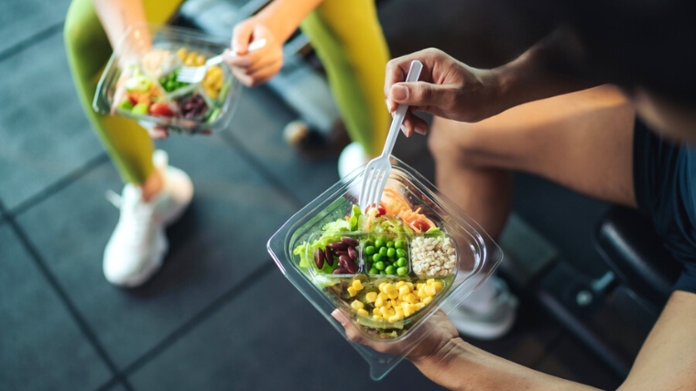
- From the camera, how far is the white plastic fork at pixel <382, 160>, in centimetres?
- Around 75.3 centimetres.
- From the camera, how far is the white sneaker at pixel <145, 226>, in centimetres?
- Around 119.1 centimetres.
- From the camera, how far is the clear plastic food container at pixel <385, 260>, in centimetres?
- Around 72.8 centimetres.
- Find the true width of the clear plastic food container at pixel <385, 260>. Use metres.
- Probably around 0.214 metres.
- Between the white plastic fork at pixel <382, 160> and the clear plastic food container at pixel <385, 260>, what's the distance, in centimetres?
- roughly 10.1 centimetres
